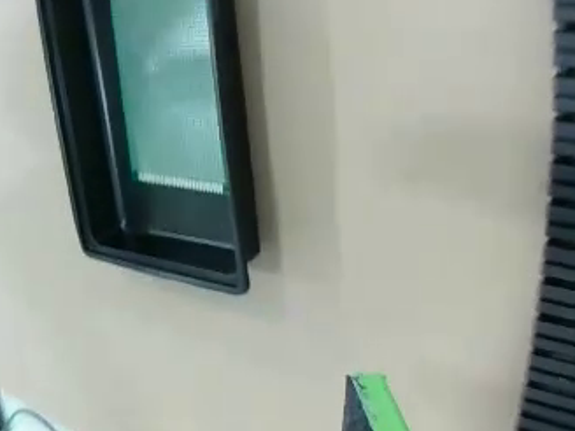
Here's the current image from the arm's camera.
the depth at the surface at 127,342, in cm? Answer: 45.2 centimeters
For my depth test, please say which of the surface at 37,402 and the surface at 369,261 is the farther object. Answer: the surface at 37,402
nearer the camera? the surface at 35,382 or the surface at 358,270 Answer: the surface at 358,270
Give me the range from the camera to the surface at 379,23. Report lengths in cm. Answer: 26.8 centimeters
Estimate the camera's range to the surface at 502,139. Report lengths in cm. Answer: 25.2 centimeters
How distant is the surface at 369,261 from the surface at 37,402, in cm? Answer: 42.8 centimeters
